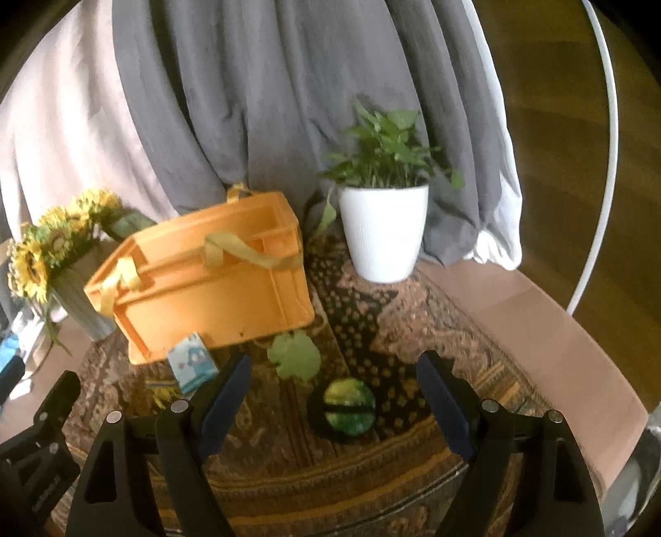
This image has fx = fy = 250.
Can you tell if pixel [501, 453] is more than 3 cm away from the camera? Write 1 for yes and 0 for no.
Answer: 1
How distant is the green-and-black ball located at [347, 411] from pixel [175, 262]? Answer in a sentence.
Answer: The direct distance between pixel [175, 262] and the green-and-black ball located at [347, 411] works out to 22.0 cm.
Distance of the green-and-black ball located at [347, 411] from the lens? Answer in a sentence.
Answer: Along the camera's viewing axis, the green-and-black ball located at [347, 411] is 17.9 cm out.
In this image, which is closer: pixel [175, 262] or pixel [229, 402]? Answer in a sentence.
Answer: Between pixel [175, 262] and pixel [229, 402], the lens is nearest to pixel [229, 402].
Could you check which is nearer to the camera, pixel [534, 269] or pixel [411, 355]? Answer in a sentence.
Answer: Looking at pixel [534, 269] and pixel [411, 355], the camera sits closer to pixel [411, 355].
Not the pixel distance, the real one: how far is pixel [411, 355] from pixel [494, 158]? Tell me briefly.
Answer: Going straight from pixel [411, 355] to pixel [494, 158] covers 33.6 cm.
How far is pixel [494, 157] from where the picture was taken? Tell me briefly.
Answer: In camera coordinates, pixel [494, 157] has a depth of 31.7 cm.
What's the z-distance of pixel [494, 158] from the camera? Tell me briefly.
Answer: The camera's distance to pixel [494, 158] comes out to 31.8 cm.
